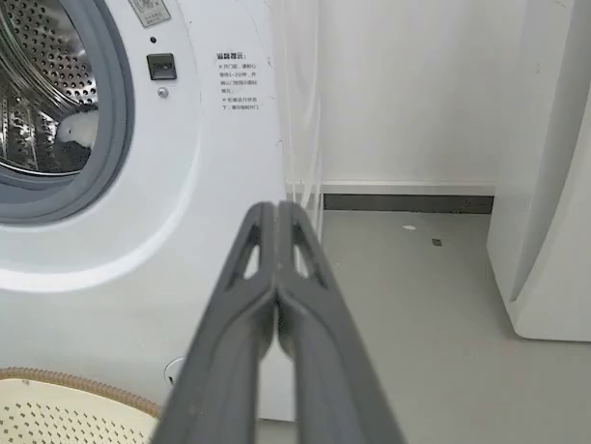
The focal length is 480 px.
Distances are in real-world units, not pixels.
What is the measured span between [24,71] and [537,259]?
76.2cm

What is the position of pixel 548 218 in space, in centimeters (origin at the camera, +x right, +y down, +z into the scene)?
(32.0, -0.6, 62.3)

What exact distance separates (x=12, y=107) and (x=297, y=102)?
0.442 metres

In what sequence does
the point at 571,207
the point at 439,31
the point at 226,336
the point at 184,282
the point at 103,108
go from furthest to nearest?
the point at 439,31 → the point at 571,207 → the point at 184,282 → the point at 103,108 → the point at 226,336

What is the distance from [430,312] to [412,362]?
106 millimetres

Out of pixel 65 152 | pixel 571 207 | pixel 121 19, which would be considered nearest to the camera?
pixel 121 19

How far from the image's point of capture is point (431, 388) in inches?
26.78

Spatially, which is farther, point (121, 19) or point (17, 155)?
point (17, 155)

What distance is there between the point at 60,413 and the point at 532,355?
639 millimetres

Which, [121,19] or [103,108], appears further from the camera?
[103,108]

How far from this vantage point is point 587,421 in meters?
0.627

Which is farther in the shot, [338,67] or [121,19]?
[338,67]

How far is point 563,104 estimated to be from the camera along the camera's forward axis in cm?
53.7

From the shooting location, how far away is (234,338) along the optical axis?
0.256 feet

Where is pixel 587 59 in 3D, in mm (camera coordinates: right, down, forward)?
(305, -170, 499)

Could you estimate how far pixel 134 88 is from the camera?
39.7 cm

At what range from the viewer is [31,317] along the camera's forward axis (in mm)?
561

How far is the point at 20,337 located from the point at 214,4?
0.494m

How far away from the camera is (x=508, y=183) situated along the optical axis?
72.4 centimetres

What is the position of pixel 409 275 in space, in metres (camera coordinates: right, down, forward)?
(0.202, 0.094, 0.869)

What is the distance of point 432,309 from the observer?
800mm

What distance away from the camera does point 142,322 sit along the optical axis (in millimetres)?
538

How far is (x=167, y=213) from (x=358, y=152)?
1.877ft
